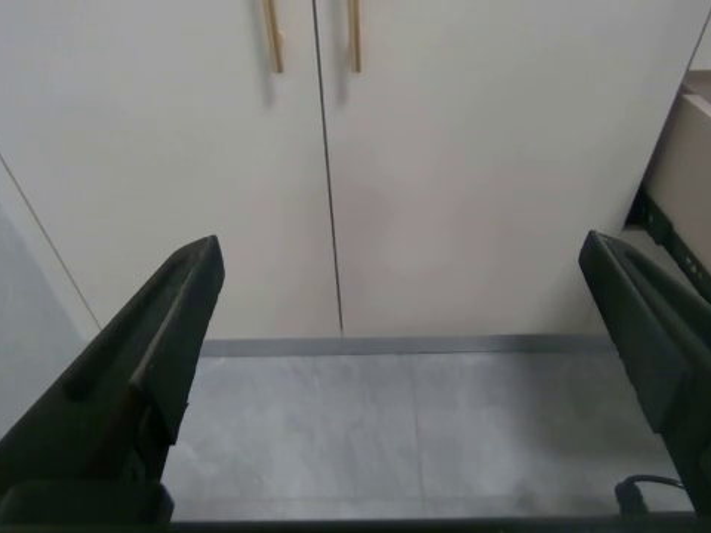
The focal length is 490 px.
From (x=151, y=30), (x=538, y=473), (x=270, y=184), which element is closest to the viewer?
(x=151, y=30)

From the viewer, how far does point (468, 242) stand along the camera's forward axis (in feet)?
2.331

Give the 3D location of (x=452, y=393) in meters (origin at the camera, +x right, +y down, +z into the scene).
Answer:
(0.182, 0.236, 0.893)

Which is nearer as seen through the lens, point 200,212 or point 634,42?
point 634,42

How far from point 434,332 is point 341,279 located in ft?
0.683

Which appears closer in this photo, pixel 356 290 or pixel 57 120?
pixel 57 120

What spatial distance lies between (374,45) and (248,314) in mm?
478

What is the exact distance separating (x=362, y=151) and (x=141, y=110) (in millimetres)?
266

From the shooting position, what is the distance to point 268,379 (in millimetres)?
935

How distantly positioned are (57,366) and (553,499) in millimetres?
816

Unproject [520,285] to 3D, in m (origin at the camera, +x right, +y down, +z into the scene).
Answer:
(0.268, 0.030, 0.773)

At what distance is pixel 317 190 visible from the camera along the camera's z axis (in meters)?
0.651

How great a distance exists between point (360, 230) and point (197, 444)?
0.485 m

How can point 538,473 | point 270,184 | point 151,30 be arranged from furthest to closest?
point 538,473
point 270,184
point 151,30

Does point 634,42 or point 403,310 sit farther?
point 403,310

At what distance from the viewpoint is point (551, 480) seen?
0.768m

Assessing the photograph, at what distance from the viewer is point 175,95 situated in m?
0.562

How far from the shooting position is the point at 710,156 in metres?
0.530

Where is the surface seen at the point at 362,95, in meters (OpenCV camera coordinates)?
(0.008, -0.199, 0.562)

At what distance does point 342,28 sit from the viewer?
0.515m

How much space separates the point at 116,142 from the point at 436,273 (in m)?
0.478

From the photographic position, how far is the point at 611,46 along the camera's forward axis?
52.3cm

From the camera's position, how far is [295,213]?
26.65 inches
